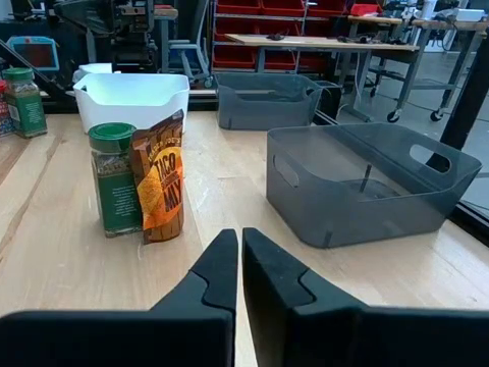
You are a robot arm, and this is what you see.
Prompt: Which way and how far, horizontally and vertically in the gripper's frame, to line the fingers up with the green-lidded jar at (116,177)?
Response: 9.3 cm left, 4.8 cm down

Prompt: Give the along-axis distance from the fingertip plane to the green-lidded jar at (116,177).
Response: 19.6 cm

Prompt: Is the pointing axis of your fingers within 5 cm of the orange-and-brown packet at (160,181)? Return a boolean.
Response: false

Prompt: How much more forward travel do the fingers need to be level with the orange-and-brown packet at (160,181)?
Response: 19.2 cm

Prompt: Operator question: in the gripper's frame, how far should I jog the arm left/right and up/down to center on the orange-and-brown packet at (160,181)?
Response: 5.1 cm left, 5.0 cm down

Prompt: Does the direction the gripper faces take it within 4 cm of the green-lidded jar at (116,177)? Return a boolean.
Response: false

